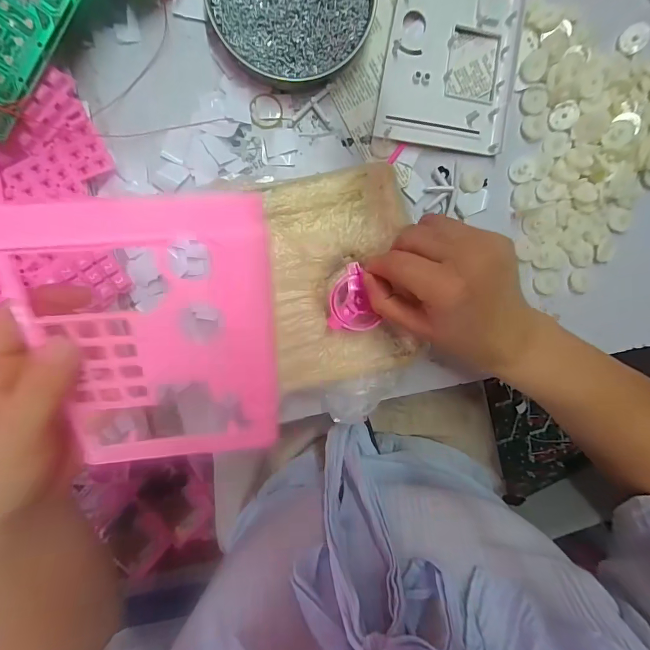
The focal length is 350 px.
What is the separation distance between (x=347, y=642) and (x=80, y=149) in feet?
1.275

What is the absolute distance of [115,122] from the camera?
0.292 m

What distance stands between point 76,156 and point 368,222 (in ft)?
0.809

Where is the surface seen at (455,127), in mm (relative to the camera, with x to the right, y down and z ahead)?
(116, -180, 334)

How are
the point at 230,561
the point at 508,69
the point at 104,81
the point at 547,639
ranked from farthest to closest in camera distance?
the point at 508,69 → the point at 104,81 → the point at 230,561 → the point at 547,639

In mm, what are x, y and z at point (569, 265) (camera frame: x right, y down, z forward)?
(233, -57, 361)

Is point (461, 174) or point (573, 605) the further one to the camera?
point (461, 174)

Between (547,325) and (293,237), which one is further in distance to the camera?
(293,237)

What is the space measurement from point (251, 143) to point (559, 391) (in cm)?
31.8

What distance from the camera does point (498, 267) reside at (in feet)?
0.726

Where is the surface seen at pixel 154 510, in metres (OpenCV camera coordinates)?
(-0.461, 0.497, 0.893)

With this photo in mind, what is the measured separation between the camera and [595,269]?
0.368 meters

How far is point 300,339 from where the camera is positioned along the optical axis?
0.306 meters

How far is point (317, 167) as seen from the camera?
32.3 centimetres

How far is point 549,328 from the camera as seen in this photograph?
257mm

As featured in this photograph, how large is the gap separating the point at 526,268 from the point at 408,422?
0.201 metres

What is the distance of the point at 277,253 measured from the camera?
11.66 inches

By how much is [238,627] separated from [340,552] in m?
0.073

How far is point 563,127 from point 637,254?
145 millimetres

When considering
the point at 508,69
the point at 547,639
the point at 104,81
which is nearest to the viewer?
the point at 547,639

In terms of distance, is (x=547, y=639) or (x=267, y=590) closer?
(x=547, y=639)

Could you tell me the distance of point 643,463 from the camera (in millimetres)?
269

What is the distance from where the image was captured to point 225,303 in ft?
0.581
